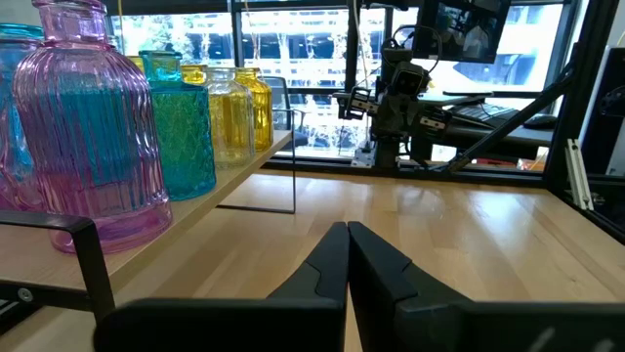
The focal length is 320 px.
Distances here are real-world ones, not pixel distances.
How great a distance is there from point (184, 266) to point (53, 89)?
286 millimetres

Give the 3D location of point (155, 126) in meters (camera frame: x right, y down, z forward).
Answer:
(-0.115, -0.038, 0.227)

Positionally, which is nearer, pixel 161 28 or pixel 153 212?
pixel 153 212

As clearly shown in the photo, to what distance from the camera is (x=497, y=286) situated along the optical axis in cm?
37.8

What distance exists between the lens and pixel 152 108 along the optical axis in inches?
8.96

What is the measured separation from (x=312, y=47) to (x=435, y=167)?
145.2 cm

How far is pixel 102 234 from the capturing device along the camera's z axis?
0.636 feet

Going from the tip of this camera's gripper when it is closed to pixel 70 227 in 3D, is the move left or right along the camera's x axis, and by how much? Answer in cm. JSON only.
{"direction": "left", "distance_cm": 13.4}

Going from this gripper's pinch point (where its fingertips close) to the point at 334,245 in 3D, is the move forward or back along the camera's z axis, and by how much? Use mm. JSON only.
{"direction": "back", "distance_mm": 26}

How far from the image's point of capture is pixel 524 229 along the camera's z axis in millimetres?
511

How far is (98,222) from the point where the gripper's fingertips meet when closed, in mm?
168

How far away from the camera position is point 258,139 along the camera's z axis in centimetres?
42.0

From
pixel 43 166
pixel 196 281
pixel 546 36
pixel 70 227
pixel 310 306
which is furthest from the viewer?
pixel 546 36

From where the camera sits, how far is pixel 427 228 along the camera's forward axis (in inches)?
20.26

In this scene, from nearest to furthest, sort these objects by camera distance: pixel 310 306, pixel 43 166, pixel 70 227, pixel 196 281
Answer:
pixel 310 306 < pixel 70 227 < pixel 43 166 < pixel 196 281

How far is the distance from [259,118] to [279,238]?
18.1 cm

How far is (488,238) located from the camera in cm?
48.5

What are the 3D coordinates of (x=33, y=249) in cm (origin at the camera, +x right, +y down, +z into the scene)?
(-16.4, 4.1, 18.3)

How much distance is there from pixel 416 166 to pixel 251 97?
0.516 meters

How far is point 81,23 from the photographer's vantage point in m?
0.198

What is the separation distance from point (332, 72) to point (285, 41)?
1.137 ft

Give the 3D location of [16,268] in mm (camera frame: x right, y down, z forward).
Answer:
(-161, 48, 169)

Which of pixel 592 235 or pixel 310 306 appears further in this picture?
pixel 592 235

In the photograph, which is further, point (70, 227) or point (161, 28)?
point (161, 28)

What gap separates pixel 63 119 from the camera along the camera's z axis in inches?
7.29

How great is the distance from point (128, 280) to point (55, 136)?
96mm

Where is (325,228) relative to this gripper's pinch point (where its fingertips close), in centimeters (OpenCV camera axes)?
(0.7, 6.0, 40.4)
